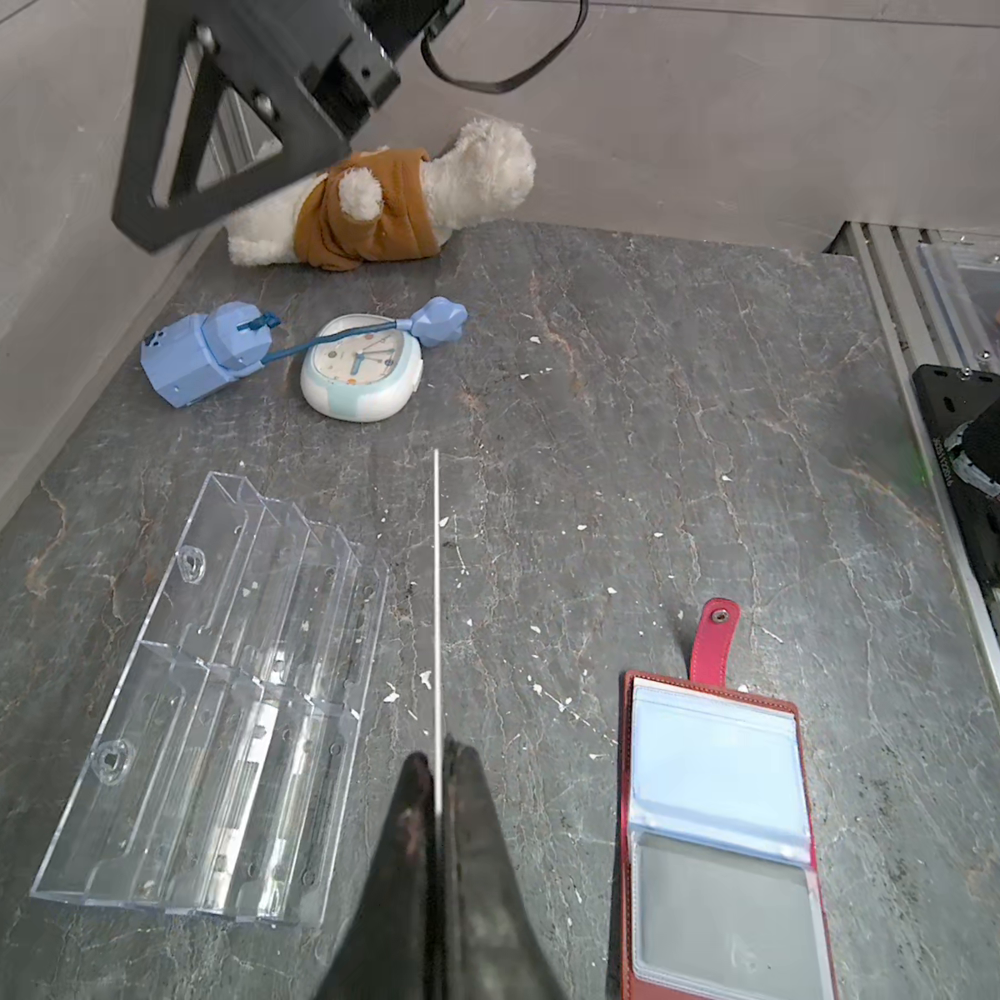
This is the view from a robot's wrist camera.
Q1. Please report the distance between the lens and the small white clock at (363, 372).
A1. Roughly 48.1 cm

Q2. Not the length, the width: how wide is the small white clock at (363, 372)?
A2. Roughly 10.3 cm

